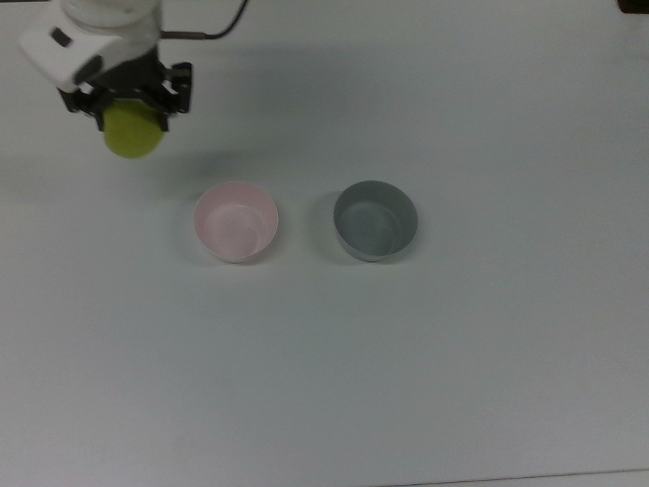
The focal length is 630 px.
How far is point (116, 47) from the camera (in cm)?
55.3
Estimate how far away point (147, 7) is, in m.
0.54
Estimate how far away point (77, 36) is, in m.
0.54
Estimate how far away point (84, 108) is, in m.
0.71
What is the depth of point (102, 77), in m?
0.61
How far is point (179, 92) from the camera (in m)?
0.68
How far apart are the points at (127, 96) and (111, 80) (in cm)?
7.0
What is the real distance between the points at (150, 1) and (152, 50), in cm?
7.3
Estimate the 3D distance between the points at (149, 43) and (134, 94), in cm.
9.7
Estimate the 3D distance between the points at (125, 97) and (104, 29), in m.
0.15
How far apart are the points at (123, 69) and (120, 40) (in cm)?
5.2
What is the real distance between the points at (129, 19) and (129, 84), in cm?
9.6
